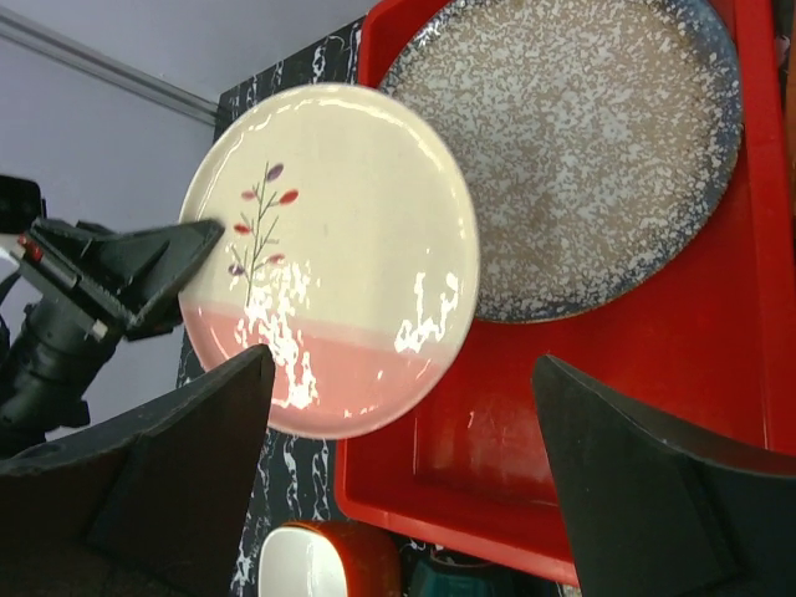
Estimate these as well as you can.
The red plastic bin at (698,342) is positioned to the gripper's right.
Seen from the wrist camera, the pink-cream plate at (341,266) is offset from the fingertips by 34 millimetres left.
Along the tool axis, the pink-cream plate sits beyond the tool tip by 121 millimetres.
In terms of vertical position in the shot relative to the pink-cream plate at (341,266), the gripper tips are further down.
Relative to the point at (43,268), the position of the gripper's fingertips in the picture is lower.
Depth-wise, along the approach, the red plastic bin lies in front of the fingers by 89 millimetres.
